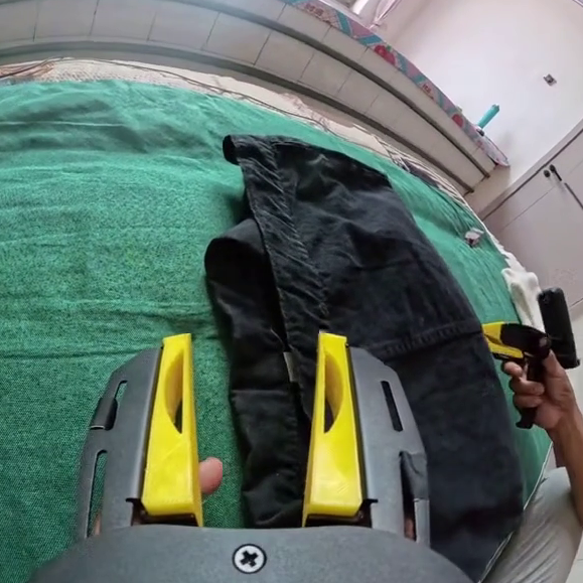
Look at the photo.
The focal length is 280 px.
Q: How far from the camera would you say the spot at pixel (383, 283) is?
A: 0.282 meters
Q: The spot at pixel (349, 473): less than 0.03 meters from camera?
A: No
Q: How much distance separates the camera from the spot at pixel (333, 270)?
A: 0.253 meters
